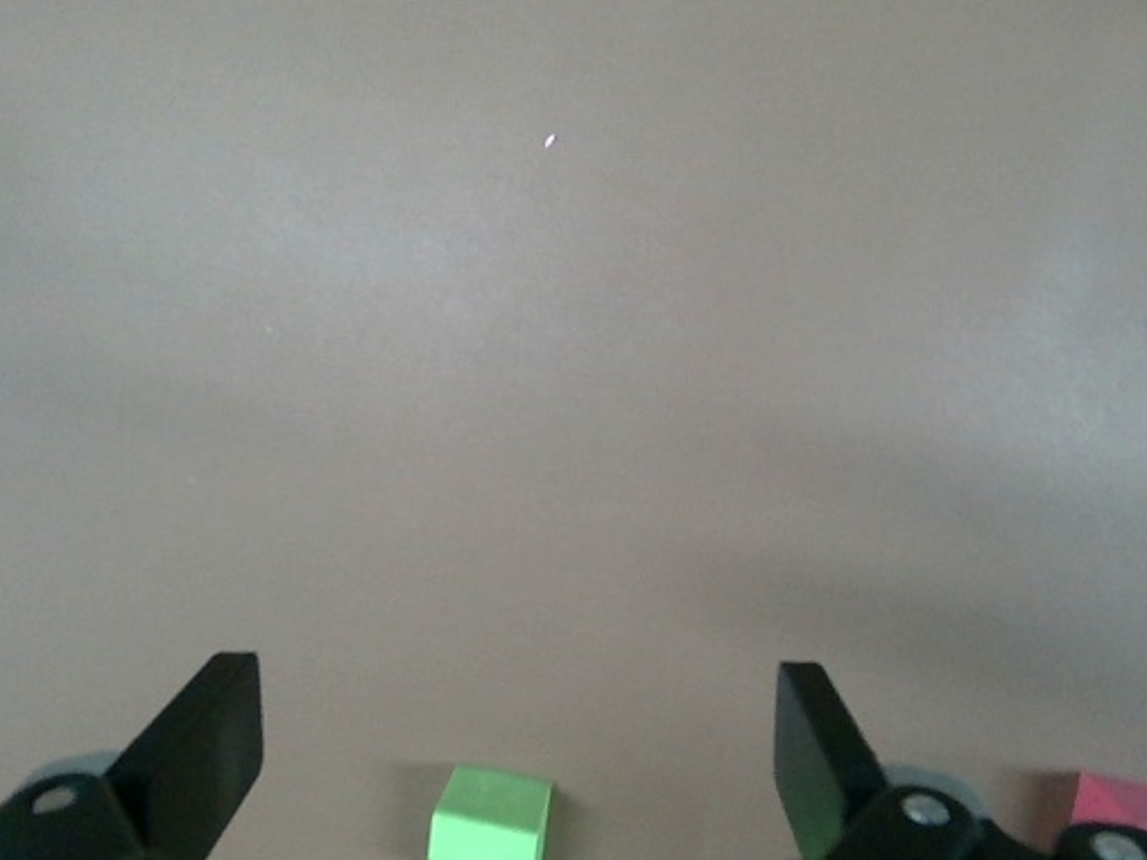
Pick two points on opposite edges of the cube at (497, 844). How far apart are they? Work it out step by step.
Physical size ≈ 6.1 cm
Edges: (431, 834), (541, 851)
Apparent size = √((541 − 431)² + (851 − 834)²) = 111 px
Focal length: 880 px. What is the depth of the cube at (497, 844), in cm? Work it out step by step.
Depth = focal length × physical size ÷ apparent size = 880 × 6.1 ÷ 111 = 48.4 cm
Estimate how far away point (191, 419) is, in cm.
54.6
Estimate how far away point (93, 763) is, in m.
0.560
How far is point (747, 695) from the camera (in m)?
0.522
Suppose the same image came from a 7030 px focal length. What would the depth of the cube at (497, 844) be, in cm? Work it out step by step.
Depth = focal length × physical size ÷ apparent size = 7030 × 6.1 ÷ 111 = 386.3 cm
